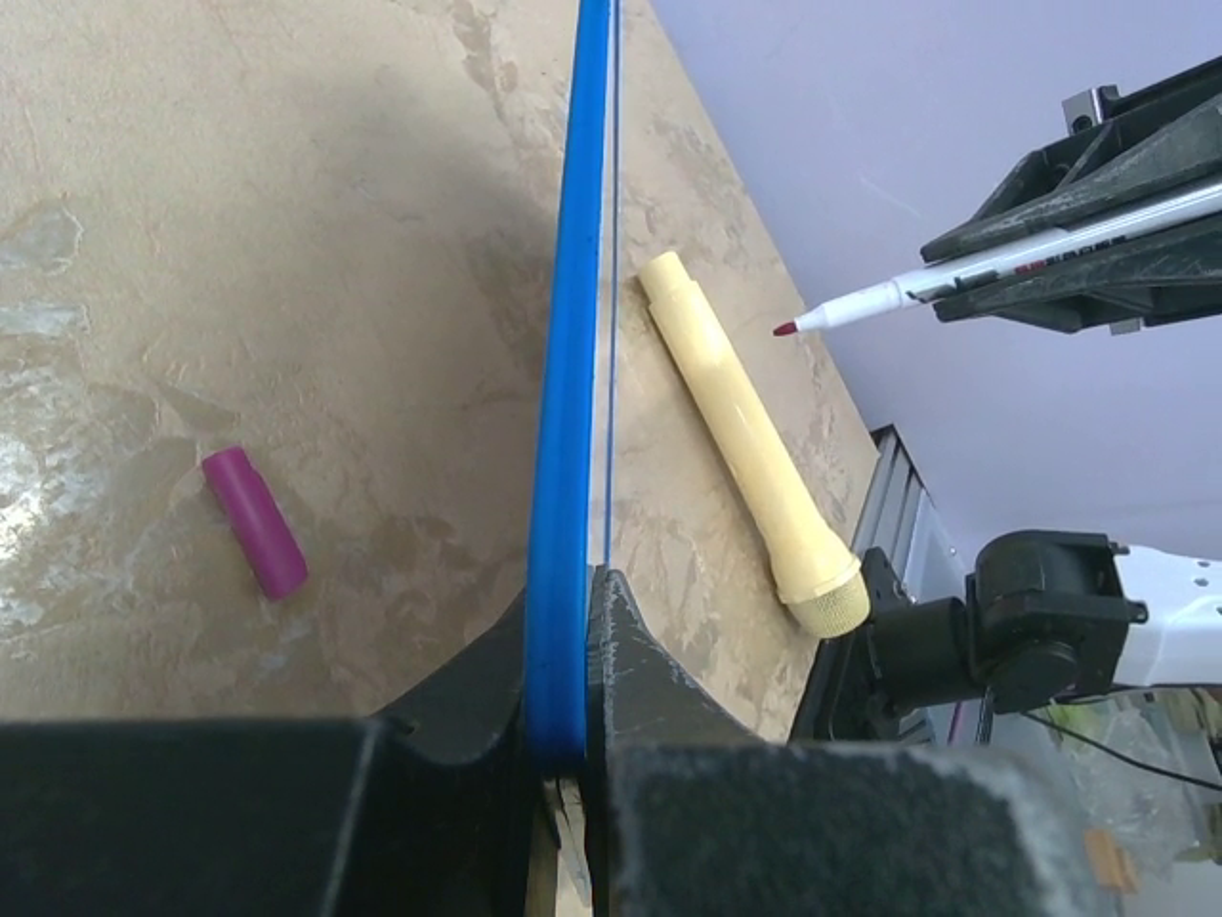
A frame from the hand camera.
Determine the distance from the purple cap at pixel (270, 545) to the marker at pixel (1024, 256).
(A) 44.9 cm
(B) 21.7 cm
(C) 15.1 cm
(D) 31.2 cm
(B)
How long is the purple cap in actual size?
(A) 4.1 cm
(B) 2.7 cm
(A)
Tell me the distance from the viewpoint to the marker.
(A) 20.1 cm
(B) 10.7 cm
(A)
